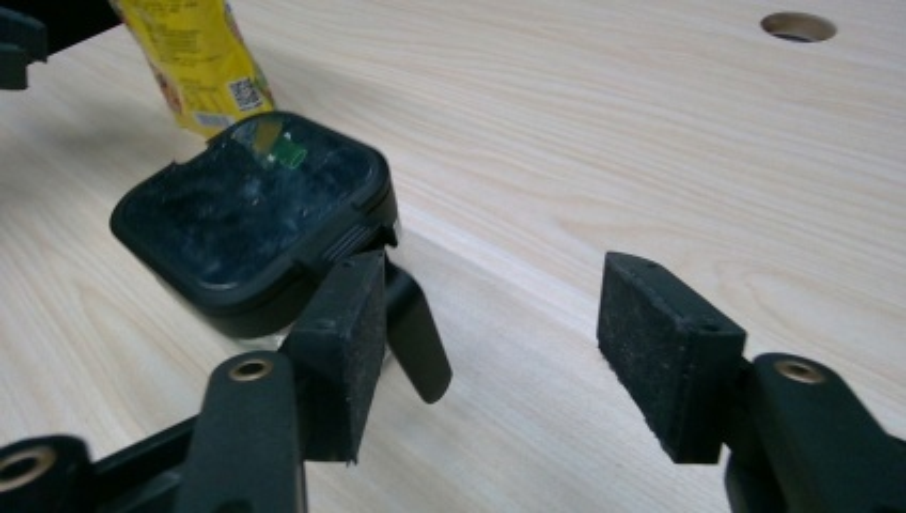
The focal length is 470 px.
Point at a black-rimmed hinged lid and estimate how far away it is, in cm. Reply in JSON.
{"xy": [240, 223], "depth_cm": 13.7}
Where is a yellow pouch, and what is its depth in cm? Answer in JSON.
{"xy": [212, 82], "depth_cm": 27.4}
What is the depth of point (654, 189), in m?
0.26
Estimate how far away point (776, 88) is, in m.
0.30
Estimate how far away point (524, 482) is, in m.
0.17
